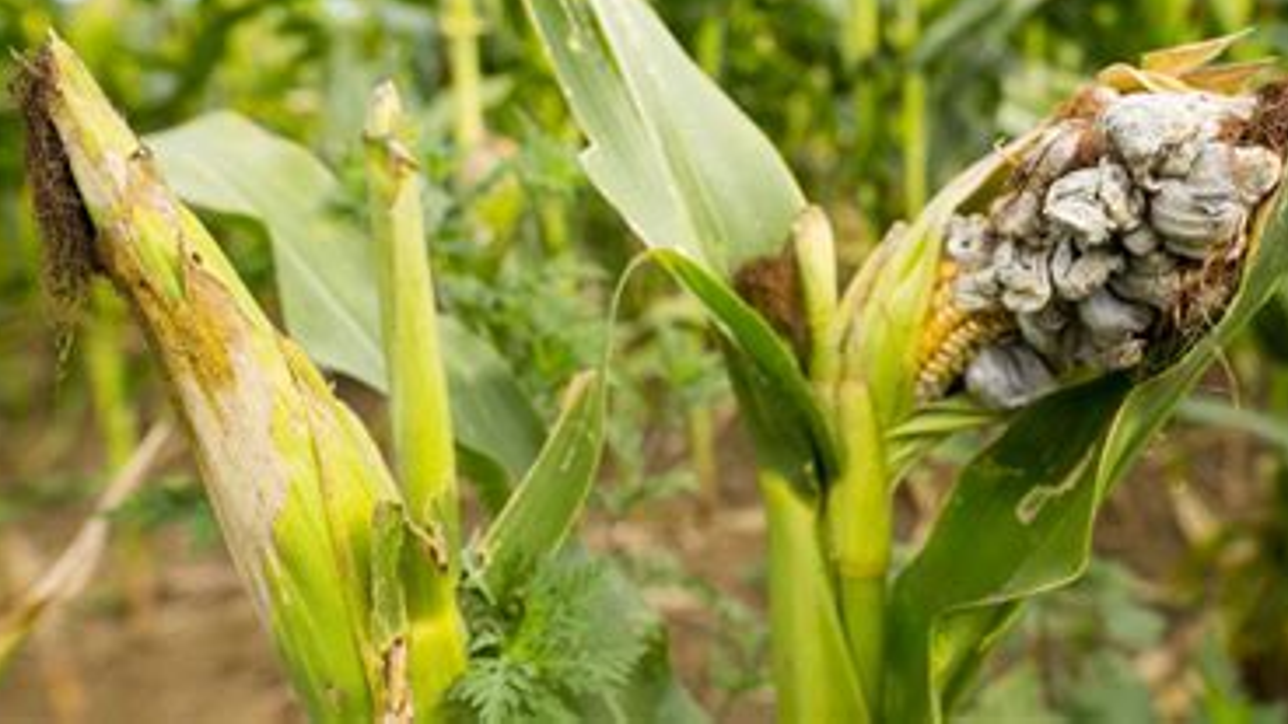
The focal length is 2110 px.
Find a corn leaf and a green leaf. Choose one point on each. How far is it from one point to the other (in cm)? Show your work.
Corn leaf: pixel (684, 183), depth ≈ 62.5 cm
Green leaf: pixel (341, 278), depth ≈ 70.0 cm
Gap in the image plane ≈ 12.1 cm
Depth gap = 70.0 - 62.5 = 7.5 cm
Total distance = √(gap in the image plane² + depth gap²) = √(12.1² + 7.5²) = 14.2 cm
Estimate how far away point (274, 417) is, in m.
0.540
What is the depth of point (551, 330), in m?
0.696
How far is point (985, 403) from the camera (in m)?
0.587
